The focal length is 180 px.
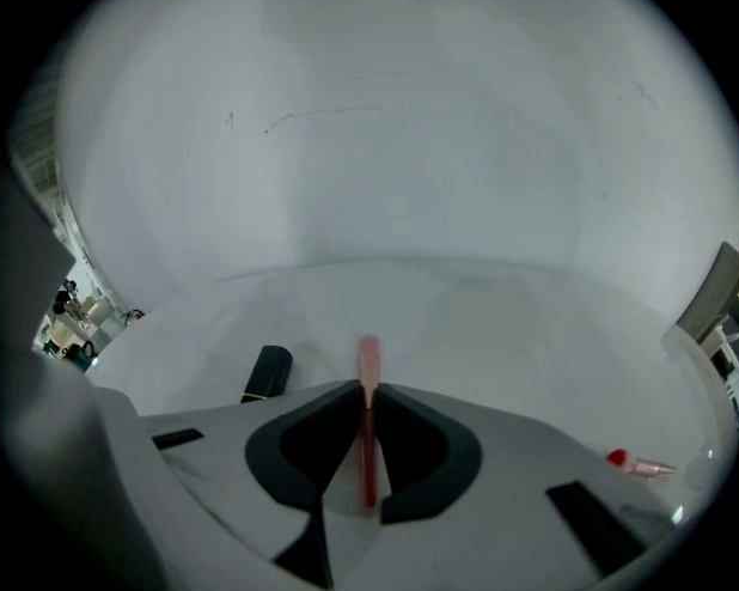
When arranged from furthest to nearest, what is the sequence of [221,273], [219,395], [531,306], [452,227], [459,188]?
[221,273] → [452,227] → [459,188] → [531,306] → [219,395]

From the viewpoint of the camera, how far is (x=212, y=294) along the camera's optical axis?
0.672 ft

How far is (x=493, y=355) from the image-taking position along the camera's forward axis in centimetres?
11.5

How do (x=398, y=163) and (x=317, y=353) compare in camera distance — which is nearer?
(x=317, y=353)

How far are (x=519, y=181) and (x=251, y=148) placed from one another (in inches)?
12.66

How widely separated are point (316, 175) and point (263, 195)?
0.08 meters

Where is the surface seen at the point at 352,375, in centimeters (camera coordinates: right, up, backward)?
(-1.2, -5.5, -11.9)

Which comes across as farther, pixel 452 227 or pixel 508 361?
pixel 452 227

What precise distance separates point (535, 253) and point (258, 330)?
1.100 feet

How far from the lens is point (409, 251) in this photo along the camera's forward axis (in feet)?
0.72

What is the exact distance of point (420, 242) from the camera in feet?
0.69

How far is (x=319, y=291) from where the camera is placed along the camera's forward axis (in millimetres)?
186

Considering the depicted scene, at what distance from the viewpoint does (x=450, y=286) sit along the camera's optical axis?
0.17 m

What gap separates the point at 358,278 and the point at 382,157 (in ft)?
0.44

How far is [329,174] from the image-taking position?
0.18 meters

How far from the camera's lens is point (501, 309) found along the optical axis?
0.15 m

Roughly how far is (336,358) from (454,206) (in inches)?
7.72

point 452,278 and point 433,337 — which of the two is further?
point 452,278

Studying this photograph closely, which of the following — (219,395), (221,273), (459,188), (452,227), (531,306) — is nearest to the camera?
(219,395)

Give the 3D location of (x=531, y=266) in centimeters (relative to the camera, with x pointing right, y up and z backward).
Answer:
(21.8, 3.9, -19.0)

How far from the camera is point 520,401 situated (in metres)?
0.09

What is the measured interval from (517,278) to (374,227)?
0.597 feet

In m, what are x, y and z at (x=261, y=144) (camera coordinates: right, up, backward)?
(-0.133, 0.183, -0.159)
